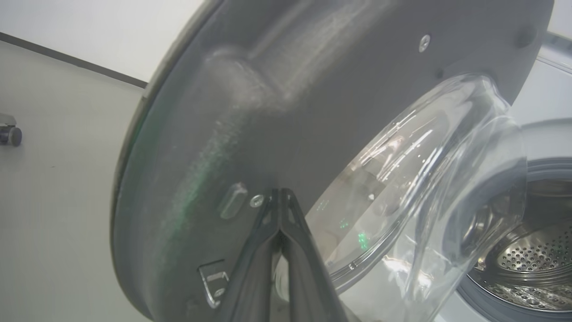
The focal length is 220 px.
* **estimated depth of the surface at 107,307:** 16.1 inches.
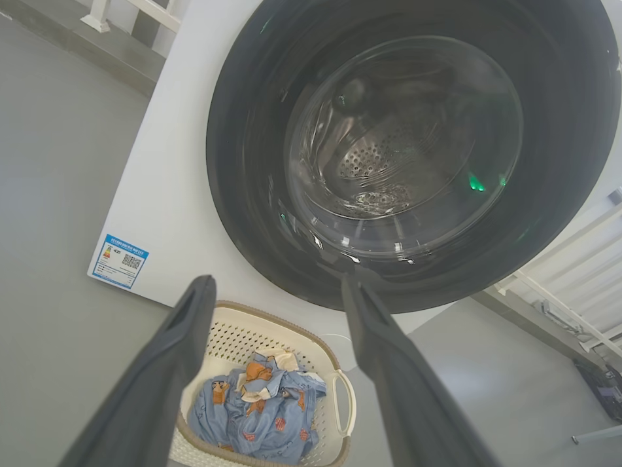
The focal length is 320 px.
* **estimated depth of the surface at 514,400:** 46.8 inches.
